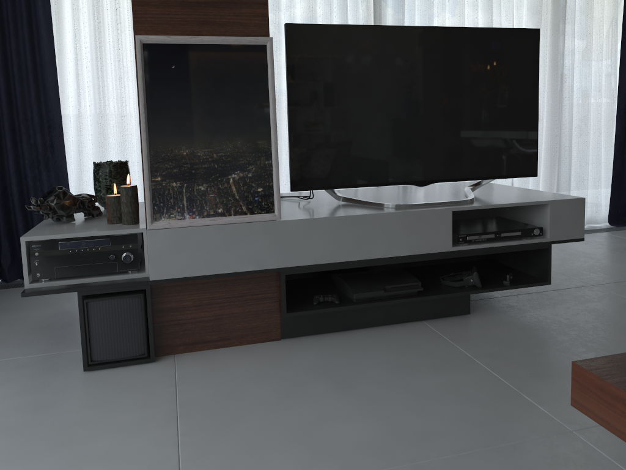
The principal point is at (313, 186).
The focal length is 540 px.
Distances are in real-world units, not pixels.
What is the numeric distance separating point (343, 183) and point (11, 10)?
2.20 meters

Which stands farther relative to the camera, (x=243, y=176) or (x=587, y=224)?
(x=587, y=224)

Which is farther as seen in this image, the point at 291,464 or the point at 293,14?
the point at 293,14

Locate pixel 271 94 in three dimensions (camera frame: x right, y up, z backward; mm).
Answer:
(-161, 353, -2071)

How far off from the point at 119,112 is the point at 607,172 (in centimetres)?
374

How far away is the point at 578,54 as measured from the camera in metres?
4.21

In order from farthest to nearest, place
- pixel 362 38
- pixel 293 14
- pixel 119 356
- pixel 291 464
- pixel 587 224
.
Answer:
pixel 587 224
pixel 293 14
pixel 362 38
pixel 119 356
pixel 291 464

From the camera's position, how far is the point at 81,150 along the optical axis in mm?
3319

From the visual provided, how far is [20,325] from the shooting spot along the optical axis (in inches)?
97.4

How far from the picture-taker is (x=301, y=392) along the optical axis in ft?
5.79

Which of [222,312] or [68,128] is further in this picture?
[68,128]

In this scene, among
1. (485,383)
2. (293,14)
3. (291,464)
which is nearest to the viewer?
(291,464)

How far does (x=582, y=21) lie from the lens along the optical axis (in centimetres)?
416

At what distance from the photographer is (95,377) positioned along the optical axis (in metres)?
1.92

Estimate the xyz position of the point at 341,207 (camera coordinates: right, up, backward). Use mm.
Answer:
(125, -93, -2382)

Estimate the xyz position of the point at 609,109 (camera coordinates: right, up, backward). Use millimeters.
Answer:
(2355, 611, -4293)

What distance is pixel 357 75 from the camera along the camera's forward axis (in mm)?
2338

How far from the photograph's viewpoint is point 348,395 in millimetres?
1735

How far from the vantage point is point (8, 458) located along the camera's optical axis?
145cm

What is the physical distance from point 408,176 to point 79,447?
1.63 m

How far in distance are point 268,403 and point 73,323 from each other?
4.04ft

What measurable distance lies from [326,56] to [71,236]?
1.23m

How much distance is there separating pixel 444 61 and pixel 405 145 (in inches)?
16.5
